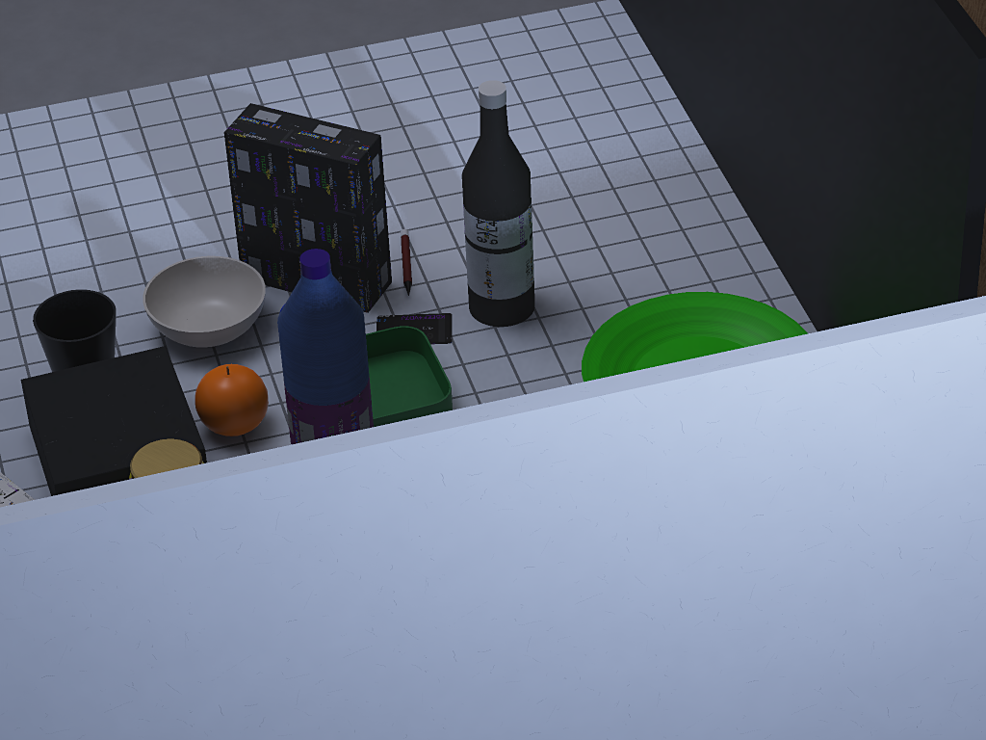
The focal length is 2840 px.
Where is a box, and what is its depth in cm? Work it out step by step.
Location: (105, 417)
Edge pixels: (34, 439), (187, 404)
Span in the image = √((187 - 34)² + (439 - 404)²) = 157 px
Real span ≈ 16.6 cm
Depth = focal length × real span / span in the image = 2840 × 16.6 / 157 = 300.3 cm
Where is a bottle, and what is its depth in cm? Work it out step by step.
Location: (324, 356)
Edge pixels: (280, 349), (365, 339)
Span in the image = √((365 - 280)² + (349 - 339)²) = 86 px
Real span ≈ 8.6 cm
Depth = focal length × real span / span in the image = 2840 × 8.6 / 86 = 284.0 cm
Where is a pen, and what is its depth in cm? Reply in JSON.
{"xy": [406, 259], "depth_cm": 330.7}
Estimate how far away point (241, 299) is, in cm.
325.5
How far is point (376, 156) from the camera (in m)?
3.16
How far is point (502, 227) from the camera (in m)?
3.13
